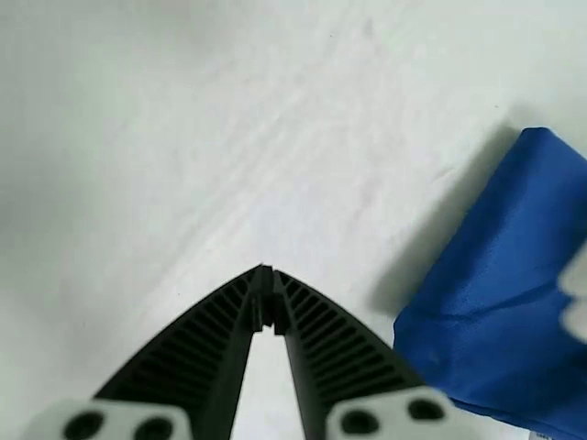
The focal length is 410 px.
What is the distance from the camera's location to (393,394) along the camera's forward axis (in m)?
0.079

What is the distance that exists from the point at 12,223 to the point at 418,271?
21.3cm

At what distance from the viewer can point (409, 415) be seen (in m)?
0.076

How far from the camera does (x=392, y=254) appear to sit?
22.6 centimetres

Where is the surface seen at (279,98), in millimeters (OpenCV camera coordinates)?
(-7, -59, 201)

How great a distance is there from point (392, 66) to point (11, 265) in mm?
216

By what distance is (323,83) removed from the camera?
0.200 metres

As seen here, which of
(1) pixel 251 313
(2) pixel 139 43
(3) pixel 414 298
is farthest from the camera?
(3) pixel 414 298

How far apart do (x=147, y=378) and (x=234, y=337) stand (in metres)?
0.022

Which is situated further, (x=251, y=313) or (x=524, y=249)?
(x=524, y=249)

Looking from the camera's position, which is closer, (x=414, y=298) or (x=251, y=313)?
(x=251, y=313)

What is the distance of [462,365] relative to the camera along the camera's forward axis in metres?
0.212

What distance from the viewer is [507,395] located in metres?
0.223

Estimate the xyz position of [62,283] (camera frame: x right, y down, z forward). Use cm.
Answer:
(-12.0, 3.3, 21.7)

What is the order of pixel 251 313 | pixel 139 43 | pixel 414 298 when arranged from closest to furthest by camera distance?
pixel 251 313 < pixel 139 43 < pixel 414 298

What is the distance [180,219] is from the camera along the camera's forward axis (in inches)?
8.39

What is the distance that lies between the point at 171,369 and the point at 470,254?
0.166 meters

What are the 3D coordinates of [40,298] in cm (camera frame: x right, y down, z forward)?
(-13.3, 4.1, 21.9)

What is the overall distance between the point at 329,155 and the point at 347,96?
2.9 cm

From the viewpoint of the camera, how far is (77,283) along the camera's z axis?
21.8 cm

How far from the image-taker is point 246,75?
197mm

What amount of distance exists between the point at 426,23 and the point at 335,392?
0.590 feet
